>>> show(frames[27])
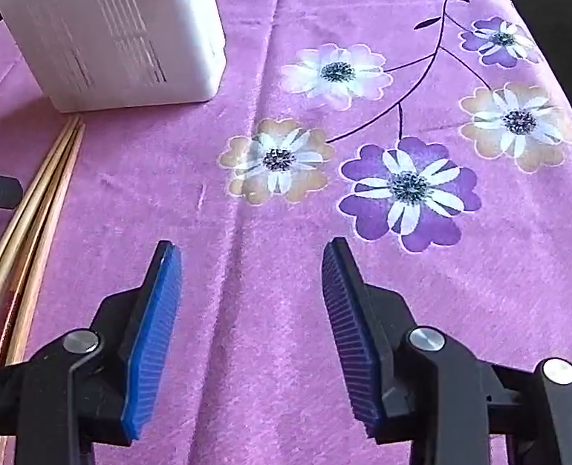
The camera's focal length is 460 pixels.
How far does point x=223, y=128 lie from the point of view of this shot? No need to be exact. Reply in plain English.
It's about 11 inches away.
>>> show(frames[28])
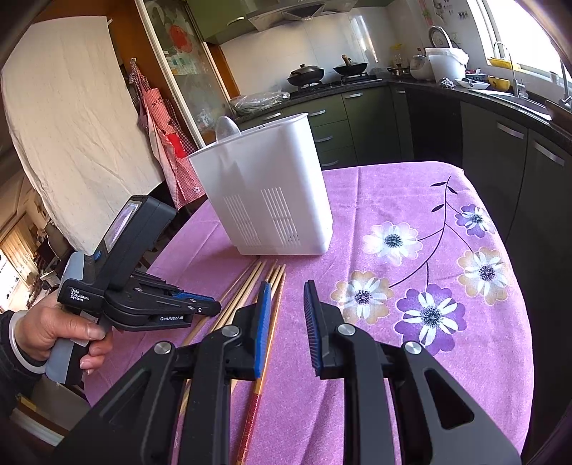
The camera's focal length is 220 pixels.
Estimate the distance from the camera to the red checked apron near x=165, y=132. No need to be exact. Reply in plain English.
Its depth is about 40 inches.
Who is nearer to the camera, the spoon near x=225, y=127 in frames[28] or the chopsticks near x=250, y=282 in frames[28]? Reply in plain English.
I'd say the spoon.
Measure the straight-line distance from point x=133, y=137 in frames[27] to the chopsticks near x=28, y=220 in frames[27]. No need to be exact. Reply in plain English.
Best guess: 3 inches.
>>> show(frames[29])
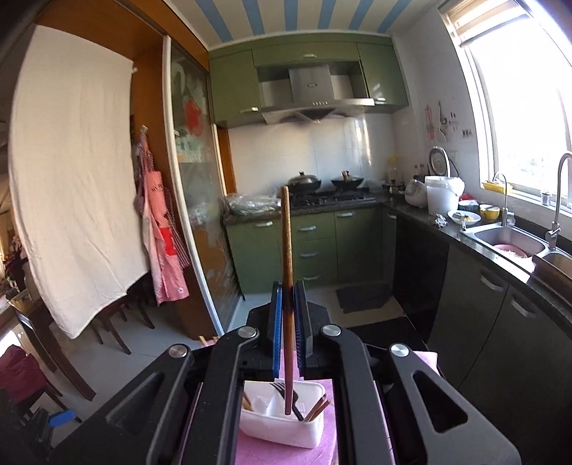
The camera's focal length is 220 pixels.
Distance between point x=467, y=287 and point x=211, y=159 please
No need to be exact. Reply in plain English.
I'd say 74 inches.
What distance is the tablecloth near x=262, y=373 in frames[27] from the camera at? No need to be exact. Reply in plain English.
It's roughly 7 inches from the lens.
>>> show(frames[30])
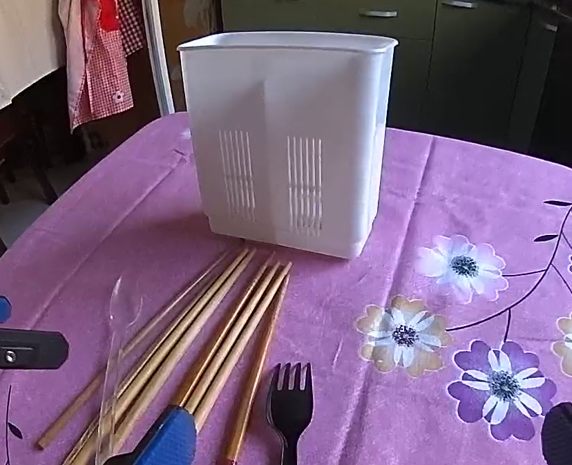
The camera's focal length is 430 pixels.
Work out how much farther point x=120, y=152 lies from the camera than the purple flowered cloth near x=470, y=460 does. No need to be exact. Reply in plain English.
Around 13 inches, I think.
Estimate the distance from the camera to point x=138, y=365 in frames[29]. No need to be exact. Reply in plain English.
Depth: 47 inches.
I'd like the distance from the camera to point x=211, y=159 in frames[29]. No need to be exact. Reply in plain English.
65 inches or so.
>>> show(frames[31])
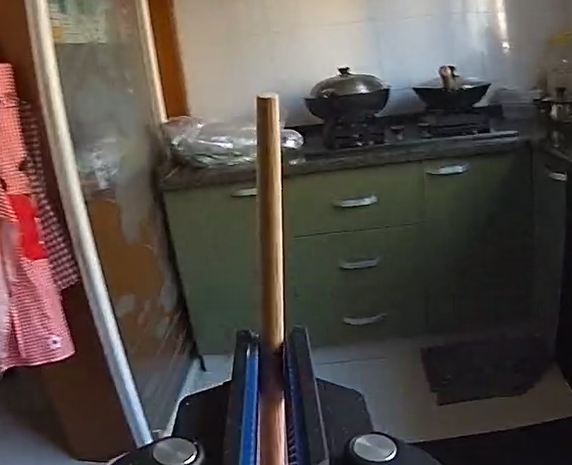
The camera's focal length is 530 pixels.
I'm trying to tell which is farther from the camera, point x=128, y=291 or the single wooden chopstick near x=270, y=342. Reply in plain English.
Point x=128, y=291 is further away.
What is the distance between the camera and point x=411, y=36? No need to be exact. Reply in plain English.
Roughly 81 inches.
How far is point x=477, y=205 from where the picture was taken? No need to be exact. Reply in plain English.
68 inches or so.
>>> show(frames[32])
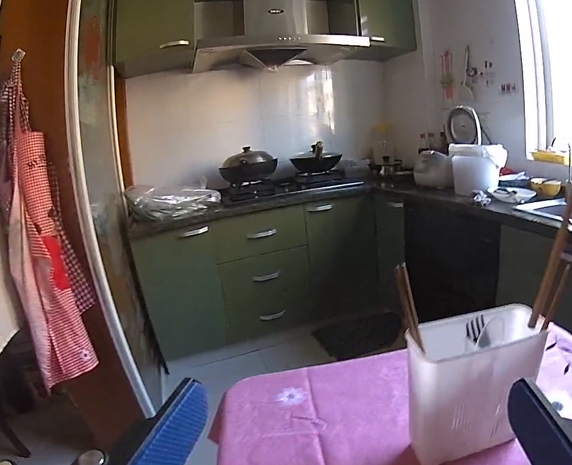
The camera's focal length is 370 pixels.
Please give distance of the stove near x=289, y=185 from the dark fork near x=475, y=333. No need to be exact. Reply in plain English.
Estimated: 69 inches.
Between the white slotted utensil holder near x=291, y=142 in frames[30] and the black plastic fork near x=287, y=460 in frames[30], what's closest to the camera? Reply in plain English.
Closer: the black plastic fork
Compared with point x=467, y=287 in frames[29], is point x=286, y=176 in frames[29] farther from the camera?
Yep.
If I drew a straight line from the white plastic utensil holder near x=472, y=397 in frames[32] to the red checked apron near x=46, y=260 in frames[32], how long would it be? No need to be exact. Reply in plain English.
Estimated: 44 inches.
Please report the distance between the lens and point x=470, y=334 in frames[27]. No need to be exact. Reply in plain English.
Point x=470, y=334 in frames[27] sits about 7 inches away.
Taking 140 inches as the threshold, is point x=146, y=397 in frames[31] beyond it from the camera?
Nope.
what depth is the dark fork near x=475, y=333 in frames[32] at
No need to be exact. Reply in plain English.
About 13 inches from the camera.
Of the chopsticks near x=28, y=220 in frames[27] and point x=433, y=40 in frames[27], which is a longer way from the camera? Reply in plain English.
Looks like point x=433, y=40 in frames[27].
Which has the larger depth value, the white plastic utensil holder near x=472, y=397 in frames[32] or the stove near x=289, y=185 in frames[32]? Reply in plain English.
I'd go with the stove.
